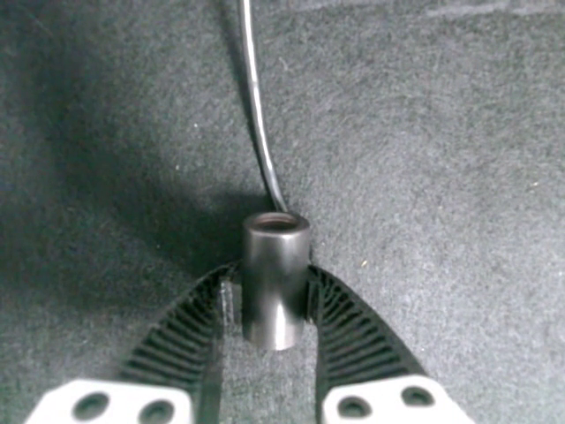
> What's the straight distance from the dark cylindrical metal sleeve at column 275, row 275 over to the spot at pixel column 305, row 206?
approx. 1.2 inches
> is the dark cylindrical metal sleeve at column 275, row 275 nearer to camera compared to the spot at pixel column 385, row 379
no
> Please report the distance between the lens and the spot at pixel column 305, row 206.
approx. 5.0 inches
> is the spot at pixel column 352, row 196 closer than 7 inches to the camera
yes
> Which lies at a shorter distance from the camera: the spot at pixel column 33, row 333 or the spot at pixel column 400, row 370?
the spot at pixel column 400, row 370
